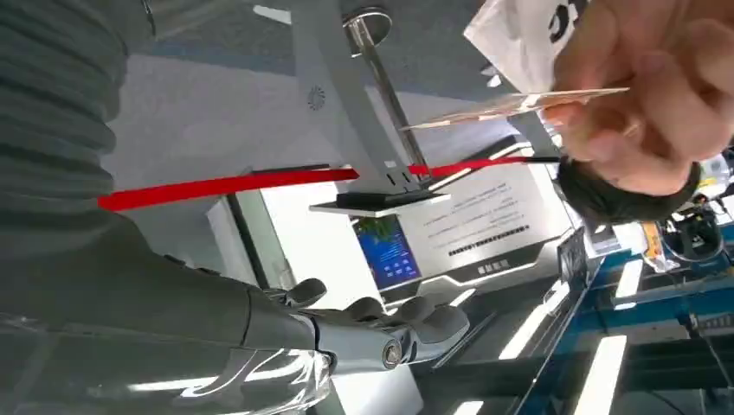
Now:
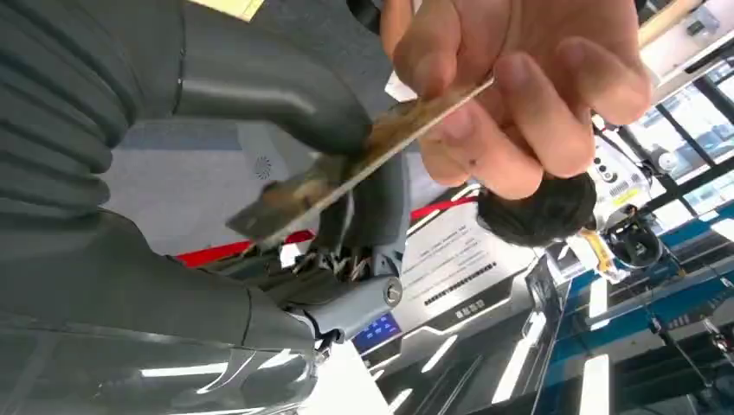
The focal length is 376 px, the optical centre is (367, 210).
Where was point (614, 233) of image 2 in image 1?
[673, 220]
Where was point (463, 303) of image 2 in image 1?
[487, 260]
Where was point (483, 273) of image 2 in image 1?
[513, 234]
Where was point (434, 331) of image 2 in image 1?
[452, 281]
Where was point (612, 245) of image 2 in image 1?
[666, 233]
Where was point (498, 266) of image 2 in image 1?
[530, 230]
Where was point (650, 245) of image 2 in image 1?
[710, 239]
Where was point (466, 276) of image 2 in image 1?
[495, 234]
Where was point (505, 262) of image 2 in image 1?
[539, 227]
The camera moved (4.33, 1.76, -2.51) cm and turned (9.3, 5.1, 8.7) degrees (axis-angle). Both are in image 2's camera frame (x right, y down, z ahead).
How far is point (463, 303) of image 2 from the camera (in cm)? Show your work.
Same point in image 1: (487, 260)
Lens distortion: small
Corrected for the turn = (487, 260) rotated by (-9.3, -5.1, -8.7) degrees = (465, 305)
Disparity in x = 465 - 463 = 2 px, too small to triangulate
Estimated depth: about 802.9 cm
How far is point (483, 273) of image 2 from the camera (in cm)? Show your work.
Same point in image 1: (513, 234)
Lens distortion: small
Corrected for the turn = (513, 234) rotated by (-9.3, -5.1, -8.7) degrees = (485, 275)
Disparity in x = 485 - 483 = 2 px, too small to triangulate
Estimated depth: about 776.6 cm
